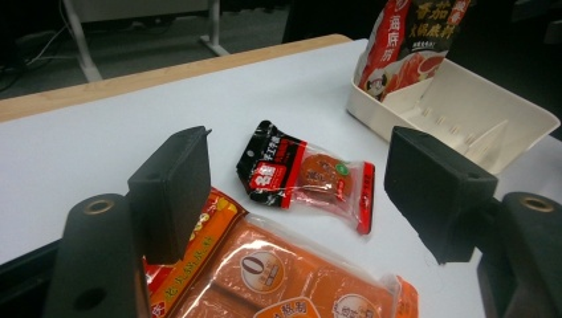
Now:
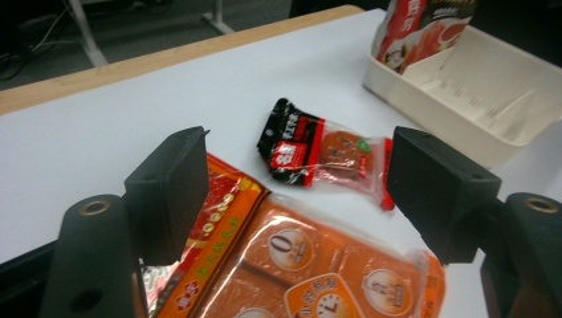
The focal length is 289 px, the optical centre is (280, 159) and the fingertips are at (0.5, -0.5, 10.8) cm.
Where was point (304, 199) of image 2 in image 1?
[280, 221]
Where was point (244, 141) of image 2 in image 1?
[225, 161]
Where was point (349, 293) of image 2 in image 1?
out of view
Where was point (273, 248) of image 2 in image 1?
[245, 269]
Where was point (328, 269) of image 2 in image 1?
[298, 293]
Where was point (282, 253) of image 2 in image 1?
[254, 275]
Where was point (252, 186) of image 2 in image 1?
[229, 206]
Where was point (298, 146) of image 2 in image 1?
[278, 168]
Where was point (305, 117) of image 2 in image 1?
[287, 139]
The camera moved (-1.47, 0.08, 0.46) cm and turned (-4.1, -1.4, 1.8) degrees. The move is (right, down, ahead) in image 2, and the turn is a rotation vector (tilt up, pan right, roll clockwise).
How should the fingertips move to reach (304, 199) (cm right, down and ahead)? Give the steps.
Match in image 1: (280, 221)
Lens distortion: small
Corrected for the turn = (280, 221) rotated by (4.1, 1.4, -1.8) degrees = (289, 200)
Parallax in x = 289 − 304 = -15 px
Pixels from centre = 289 − 280 = 9 px
Depth = (focal length × move right − pixels from centre × move ahead) ÷ parallax = (289 × (-1.47) − 9 × 0.46) ÷ (-15) = (-424.83 − 4.14) ÷ (-15) = -428.97 ÷ (-15) = 28.6 cm
Right of the camera = (x − centre x) × depth ÷ focal length = (304 − 280) × 28.6 ÷ 289 = 2.4 cm
Down from the camera = (y − centre y) × depth ÷ focal length = (199 − 159) × 28.6 ÷ 289 = 4.0 cm
From the fingertips = (right, down, depth) − fingertips = (2.4, 4.0, 28.6) − (0.5, -0.5, 10.8) = (1.9, 4.5, 17.8) cm
Would closing now pinch that exact spot? no
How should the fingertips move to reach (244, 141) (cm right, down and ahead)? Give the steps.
Match in image 1: (225, 161)
Lens distortion: small
Corrected for the turn = (225, 161) rotated by (4.1, 1.4, -1.8) degrees = (232, 142)
Parallax in x = 232 − 244 = -12 px
Pixels from centre = 232 − 280 = -48 px
Depth = (focal length × move right − pixels from centre × move ahead) ÷ parallax = (289 × (-1.47) − (-48) × 0.46) ÷ (-12) = (-424.83 − (-22.08)) ÷ (-12) = -402.75 ÷ (-12) = 33.6 cm
Right of the camera = (x − centre x) × depth ÷ focal length = (244 − 280) × 33.6 ÷ 289 = -4.2 cm
Down from the camera = (y − centre y) × depth ÷ focal length = (141 − 159) × 33.6 ÷ 289 = -2.1 cm
From the fingertips = (right, down, depth) − fingertips = (-4.2, -2.1, 33.6) − (0.5, -0.5, 10.8) = (-4.7, -1.6, 22.8) cm
Would closing now pinch that exact spot? no
